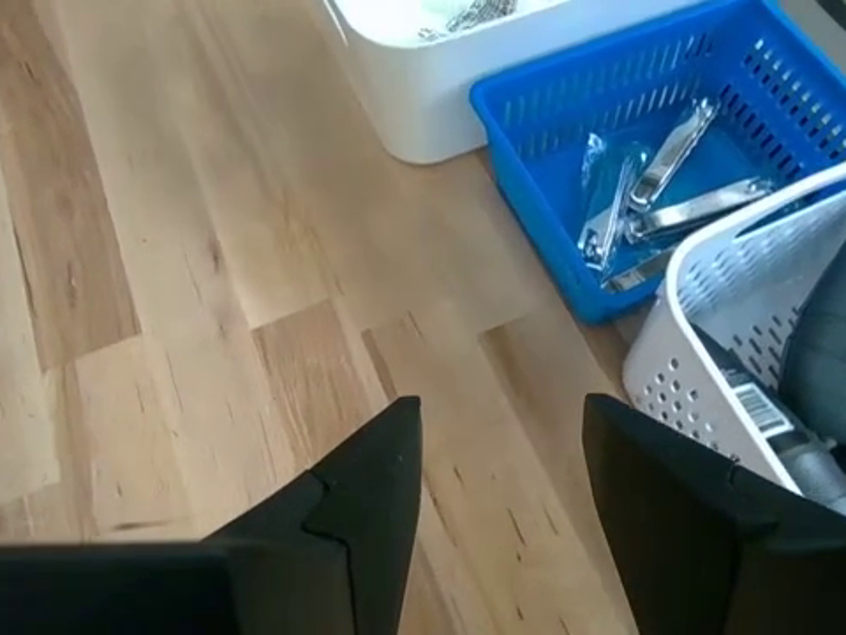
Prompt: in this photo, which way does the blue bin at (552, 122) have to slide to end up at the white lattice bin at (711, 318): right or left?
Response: right

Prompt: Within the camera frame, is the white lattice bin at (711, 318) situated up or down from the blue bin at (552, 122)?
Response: down

